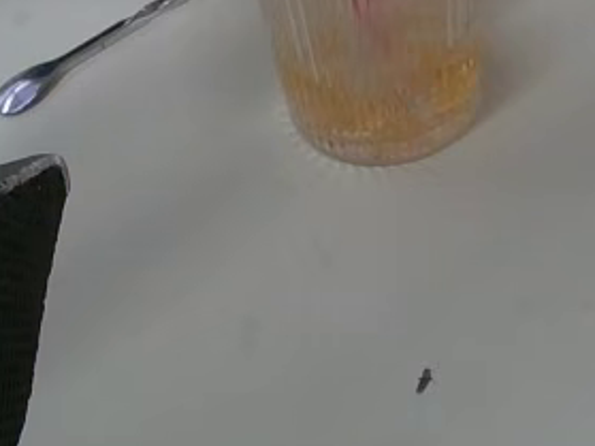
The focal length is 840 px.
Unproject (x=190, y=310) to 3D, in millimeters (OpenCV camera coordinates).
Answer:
(-33, 26, 262)

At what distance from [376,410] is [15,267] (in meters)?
0.16

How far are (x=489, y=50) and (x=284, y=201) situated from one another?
3.76 inches

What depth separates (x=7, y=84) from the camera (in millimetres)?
330

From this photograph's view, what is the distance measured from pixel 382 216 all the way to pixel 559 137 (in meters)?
0.07

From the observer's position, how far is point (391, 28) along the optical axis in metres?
0.24

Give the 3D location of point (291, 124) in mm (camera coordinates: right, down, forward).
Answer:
(-2, -35, 298)

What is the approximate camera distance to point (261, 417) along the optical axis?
239 millimetres

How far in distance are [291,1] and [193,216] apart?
0.08 metres

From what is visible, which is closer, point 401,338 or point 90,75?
point 401,338

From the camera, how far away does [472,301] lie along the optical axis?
0.816 feet

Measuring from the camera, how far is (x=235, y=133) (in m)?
0.30

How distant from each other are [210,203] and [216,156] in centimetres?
2.0

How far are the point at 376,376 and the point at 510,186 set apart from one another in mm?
76

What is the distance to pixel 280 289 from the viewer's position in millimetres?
261

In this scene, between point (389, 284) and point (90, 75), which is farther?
point (90, 75)

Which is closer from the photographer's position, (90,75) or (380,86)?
(380,86)

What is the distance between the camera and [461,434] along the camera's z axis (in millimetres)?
227

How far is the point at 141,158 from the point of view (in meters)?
0.30

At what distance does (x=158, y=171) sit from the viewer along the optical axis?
0.29m

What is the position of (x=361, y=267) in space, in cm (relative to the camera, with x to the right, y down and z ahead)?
(1.9, 1.3, 26.1)
